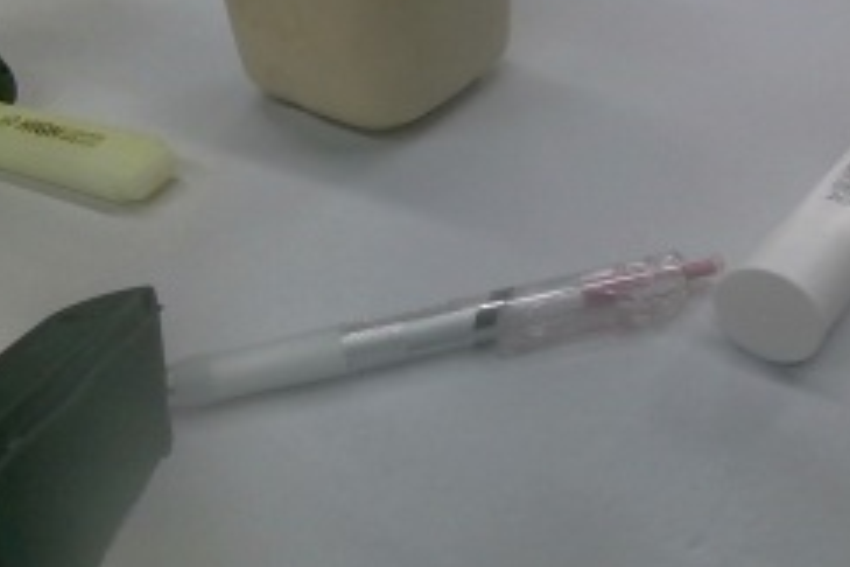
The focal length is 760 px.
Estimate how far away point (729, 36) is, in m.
0.30
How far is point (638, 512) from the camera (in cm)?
14.9
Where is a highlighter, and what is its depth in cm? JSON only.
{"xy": [106, 162], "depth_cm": 23.3}
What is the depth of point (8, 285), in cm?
21.2
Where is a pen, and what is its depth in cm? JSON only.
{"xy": [620, 295], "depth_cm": 18.6}
